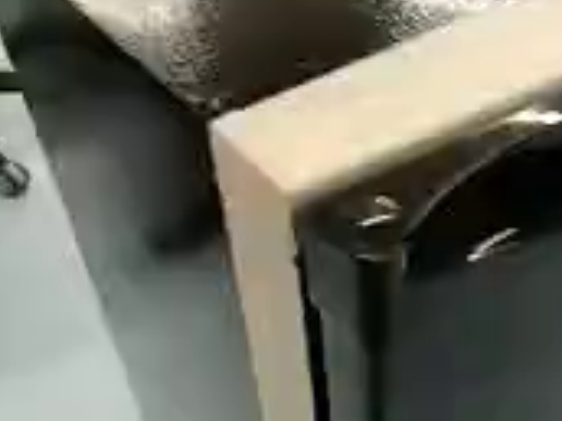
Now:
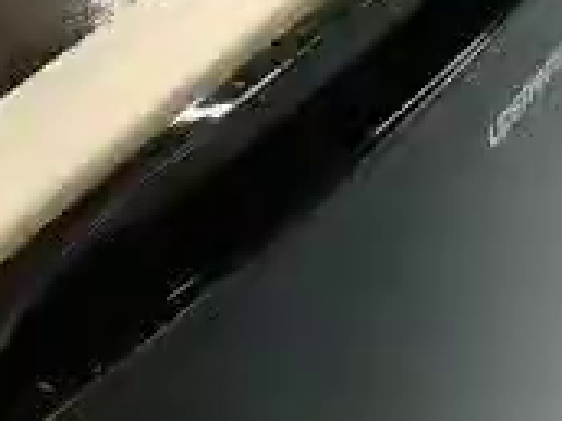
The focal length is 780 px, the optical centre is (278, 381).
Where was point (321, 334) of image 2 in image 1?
out of view
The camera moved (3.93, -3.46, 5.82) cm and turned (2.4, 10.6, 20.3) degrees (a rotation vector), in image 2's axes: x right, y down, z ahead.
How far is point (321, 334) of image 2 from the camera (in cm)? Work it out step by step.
In image 1: out of view, so can't triangulate
Depth ≈ 22.6 cm
